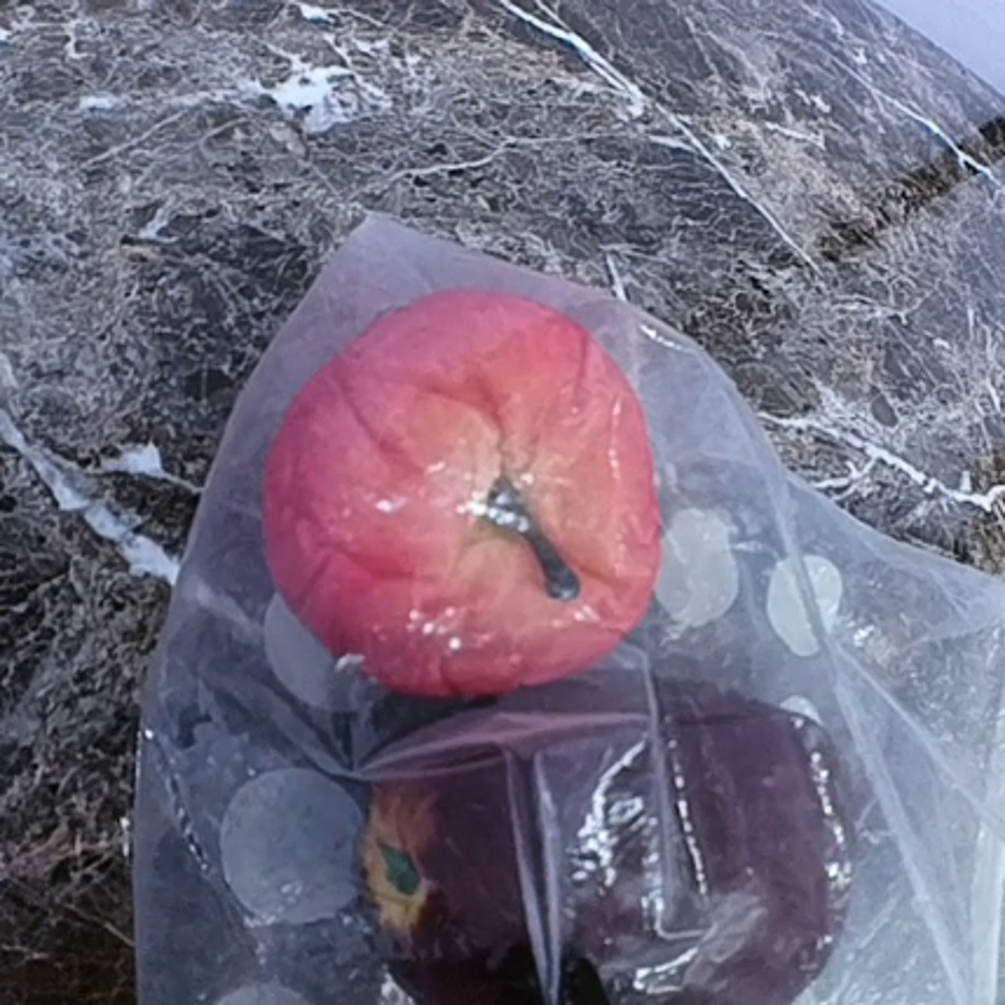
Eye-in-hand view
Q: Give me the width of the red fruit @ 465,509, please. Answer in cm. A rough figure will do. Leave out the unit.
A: 6
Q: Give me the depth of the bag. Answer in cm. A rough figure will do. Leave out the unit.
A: 23
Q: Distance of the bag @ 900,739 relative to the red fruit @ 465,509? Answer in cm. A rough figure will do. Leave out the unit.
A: 18
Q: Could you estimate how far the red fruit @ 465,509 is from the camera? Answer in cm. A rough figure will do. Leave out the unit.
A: 11
